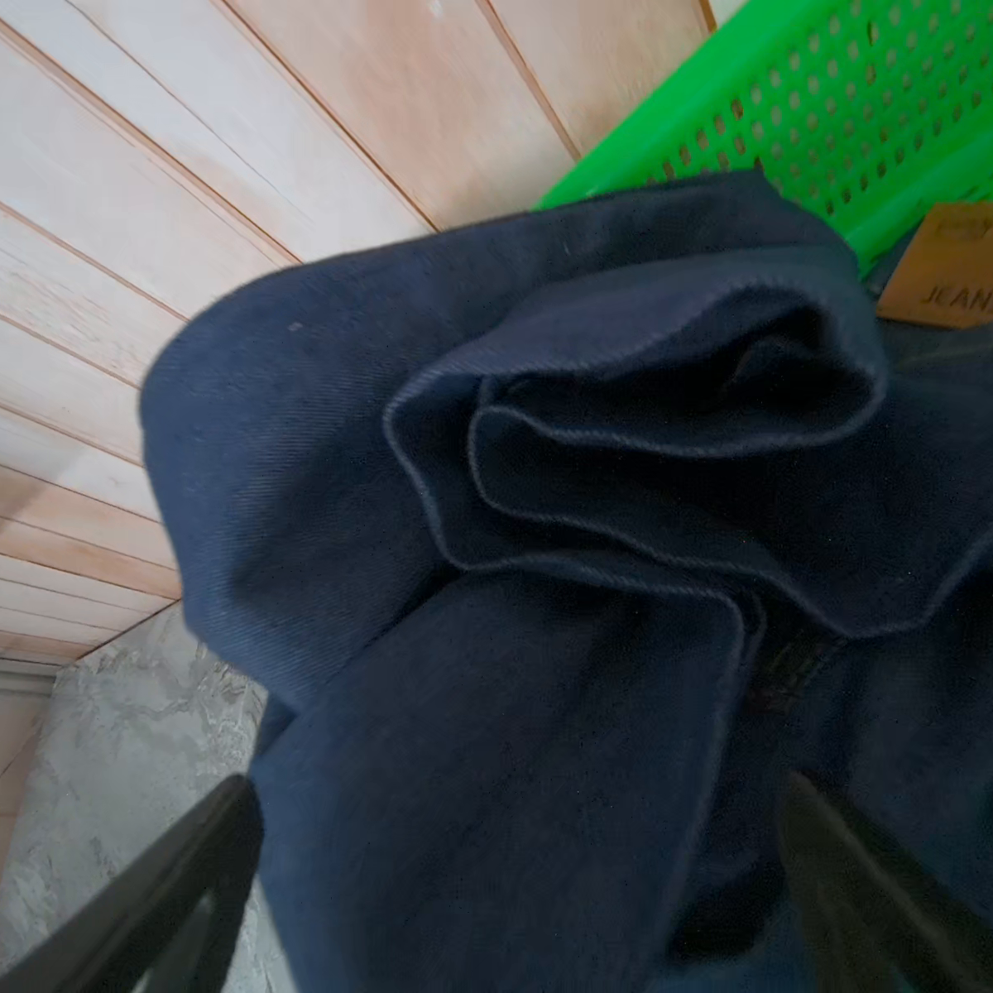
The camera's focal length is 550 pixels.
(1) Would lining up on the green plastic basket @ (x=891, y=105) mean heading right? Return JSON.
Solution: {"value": true}
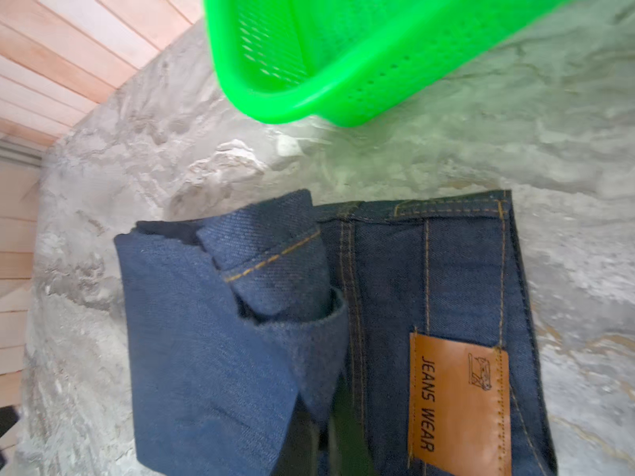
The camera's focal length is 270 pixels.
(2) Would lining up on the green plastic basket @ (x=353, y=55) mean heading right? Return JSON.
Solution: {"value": true}
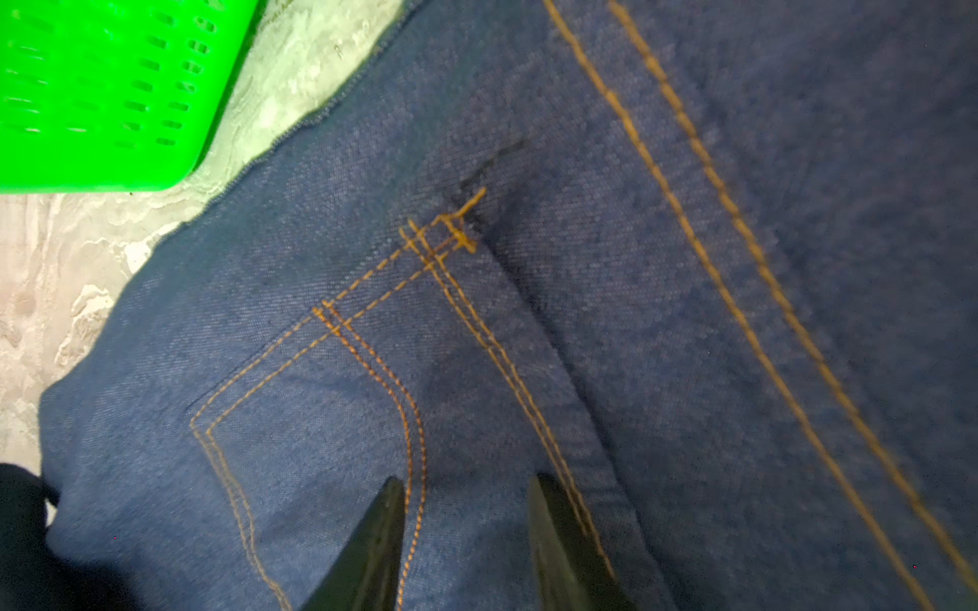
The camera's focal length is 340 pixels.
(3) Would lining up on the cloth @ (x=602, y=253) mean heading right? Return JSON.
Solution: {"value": true}
